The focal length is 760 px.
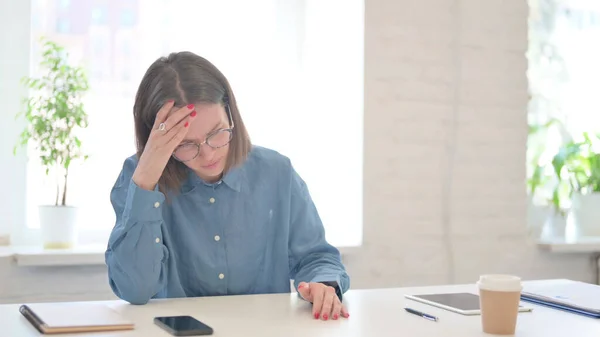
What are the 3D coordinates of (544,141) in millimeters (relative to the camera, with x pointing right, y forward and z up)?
(1091, 3408, 120)

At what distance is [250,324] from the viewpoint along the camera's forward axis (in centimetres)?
142

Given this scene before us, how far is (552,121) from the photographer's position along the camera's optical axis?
134 inches

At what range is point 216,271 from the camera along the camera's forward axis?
1837 millimetres

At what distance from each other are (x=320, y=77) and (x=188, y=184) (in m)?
1.29

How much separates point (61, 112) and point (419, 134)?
1341 millimetres

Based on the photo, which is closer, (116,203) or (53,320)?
(53,320)

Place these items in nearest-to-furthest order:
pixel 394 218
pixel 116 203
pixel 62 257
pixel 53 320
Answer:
pixel 53 320 → pixel 116 203 → pixel 62 257 → pixel 394 218

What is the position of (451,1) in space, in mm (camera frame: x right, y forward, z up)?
(603, 3043, 665)

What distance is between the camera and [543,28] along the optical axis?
3424 mm

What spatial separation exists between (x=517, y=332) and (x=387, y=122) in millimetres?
1583

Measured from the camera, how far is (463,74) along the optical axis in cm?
307

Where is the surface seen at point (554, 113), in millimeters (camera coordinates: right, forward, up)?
(1150, 3453, 249)

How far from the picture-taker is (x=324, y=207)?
3.04 meters

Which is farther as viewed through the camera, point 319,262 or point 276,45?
point 276,45

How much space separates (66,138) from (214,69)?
917 mm

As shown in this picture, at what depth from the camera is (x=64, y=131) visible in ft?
8.20

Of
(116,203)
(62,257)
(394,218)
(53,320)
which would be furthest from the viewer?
(394,218)

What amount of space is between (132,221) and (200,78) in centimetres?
36

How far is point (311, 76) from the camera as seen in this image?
120 inches

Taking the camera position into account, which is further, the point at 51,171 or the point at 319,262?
the point at 51,171

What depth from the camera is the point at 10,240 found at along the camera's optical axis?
2652 mm

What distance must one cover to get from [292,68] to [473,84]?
734 mm
